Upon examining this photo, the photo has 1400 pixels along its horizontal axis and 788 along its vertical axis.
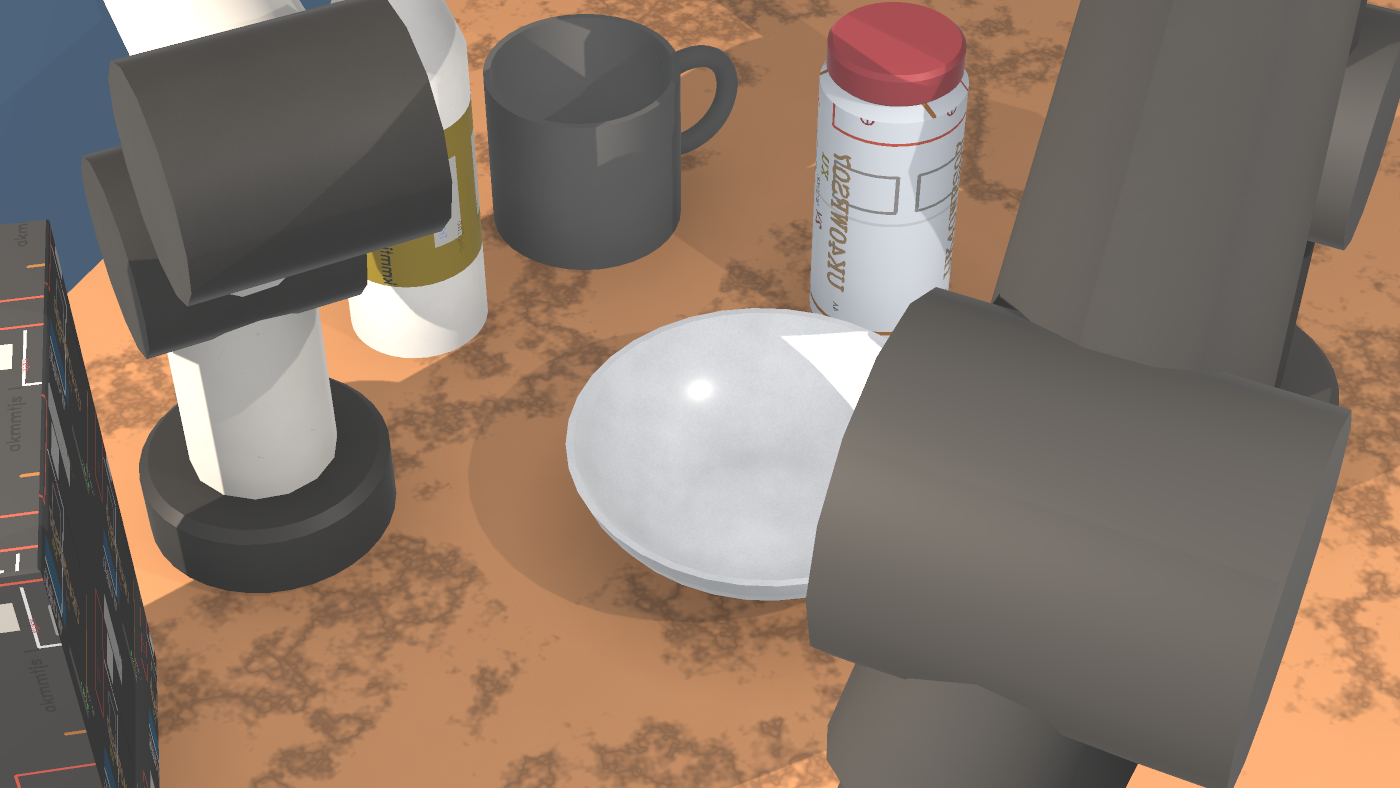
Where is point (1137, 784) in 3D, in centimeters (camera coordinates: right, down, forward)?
(15.7, 14.0, 82.2)

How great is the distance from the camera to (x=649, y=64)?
3.416 feet

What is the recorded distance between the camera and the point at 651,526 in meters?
0.904

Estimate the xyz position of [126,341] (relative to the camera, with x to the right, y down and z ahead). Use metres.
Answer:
(-0.249, -0.023, 0.995)

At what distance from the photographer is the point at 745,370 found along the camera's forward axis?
0.951 meters

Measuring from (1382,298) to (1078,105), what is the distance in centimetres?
52.7

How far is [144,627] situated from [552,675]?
5.92 inches

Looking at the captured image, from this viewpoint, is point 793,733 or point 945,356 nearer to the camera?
point 945,356

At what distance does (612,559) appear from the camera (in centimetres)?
90.1

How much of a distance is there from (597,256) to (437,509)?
162 millimetres

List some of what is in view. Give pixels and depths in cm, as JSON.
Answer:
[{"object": "mug", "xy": [592, 167], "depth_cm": 99.2}, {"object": "jar", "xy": [887, 162], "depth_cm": 91.7}]

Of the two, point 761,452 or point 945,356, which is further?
point 761,452

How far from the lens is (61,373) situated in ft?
2.300

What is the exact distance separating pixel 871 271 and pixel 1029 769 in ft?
1.586

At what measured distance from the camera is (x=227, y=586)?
882mm

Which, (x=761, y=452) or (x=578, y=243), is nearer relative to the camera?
(x=761, y=452)

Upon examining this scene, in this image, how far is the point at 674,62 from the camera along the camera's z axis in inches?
39.88

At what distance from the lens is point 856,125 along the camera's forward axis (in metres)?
0.910
